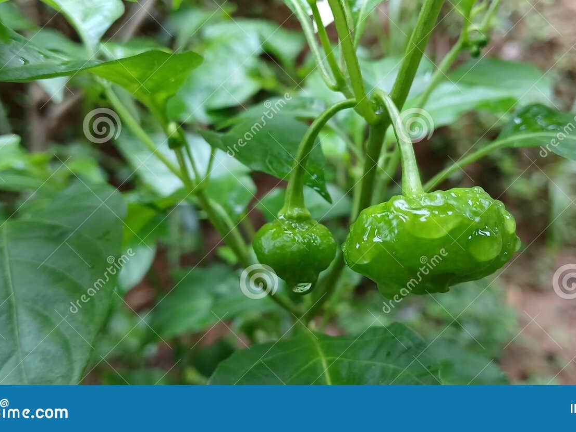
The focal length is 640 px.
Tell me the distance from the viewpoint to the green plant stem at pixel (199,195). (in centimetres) 18.5 cm
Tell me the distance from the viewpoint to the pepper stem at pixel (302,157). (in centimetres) 14.1 cm
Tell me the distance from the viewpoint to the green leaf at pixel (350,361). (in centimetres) 16.7 cm
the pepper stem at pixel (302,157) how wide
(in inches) 0.1 in
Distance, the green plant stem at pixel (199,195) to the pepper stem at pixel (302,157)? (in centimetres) 5.5 cm
